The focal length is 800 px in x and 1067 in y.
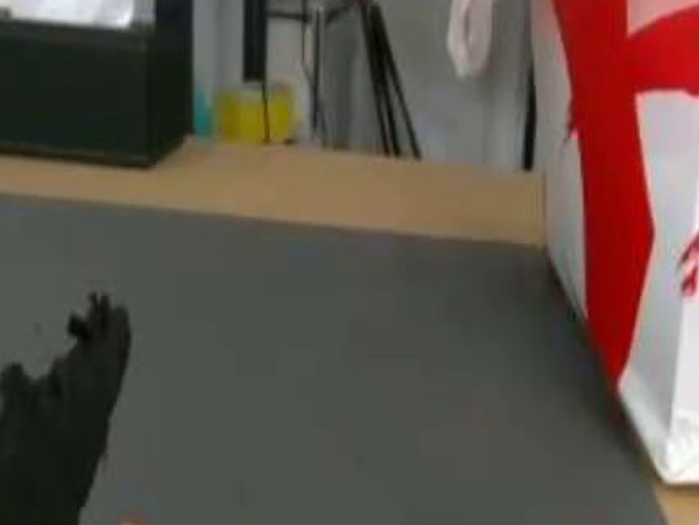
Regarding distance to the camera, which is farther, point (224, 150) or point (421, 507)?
point (224, 150)

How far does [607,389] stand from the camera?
436 mm

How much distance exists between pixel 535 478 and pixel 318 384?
0.416 feet

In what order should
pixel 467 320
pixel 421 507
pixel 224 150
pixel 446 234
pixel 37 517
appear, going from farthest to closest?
pixel 224 150 > pixel 446 234 > pixel 467 320 > pixel 421 507 > pixel 37 517

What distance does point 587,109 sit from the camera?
0.378 meters

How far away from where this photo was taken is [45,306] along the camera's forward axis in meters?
0.494

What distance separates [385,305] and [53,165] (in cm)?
38.3

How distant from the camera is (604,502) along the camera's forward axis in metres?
0.347

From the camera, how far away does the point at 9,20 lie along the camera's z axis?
2.528 feet

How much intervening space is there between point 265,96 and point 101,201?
0.521m

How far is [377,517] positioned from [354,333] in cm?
15.9

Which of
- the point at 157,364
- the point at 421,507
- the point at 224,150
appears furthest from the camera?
the point at 224,150

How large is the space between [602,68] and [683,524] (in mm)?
157

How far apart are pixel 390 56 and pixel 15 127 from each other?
2.066 m

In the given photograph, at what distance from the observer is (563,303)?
53.6 centimetres

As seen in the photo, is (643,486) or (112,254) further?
(112,254)

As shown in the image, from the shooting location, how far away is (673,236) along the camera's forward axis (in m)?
0.336

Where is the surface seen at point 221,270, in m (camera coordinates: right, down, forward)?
(-0.088, 0.005, 0.563)

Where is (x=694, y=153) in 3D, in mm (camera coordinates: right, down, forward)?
(142, -33, 324)

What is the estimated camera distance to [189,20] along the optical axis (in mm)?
1054

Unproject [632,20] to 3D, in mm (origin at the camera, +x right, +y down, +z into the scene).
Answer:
(122, -78, 344)

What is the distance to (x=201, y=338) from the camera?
0.472 metres
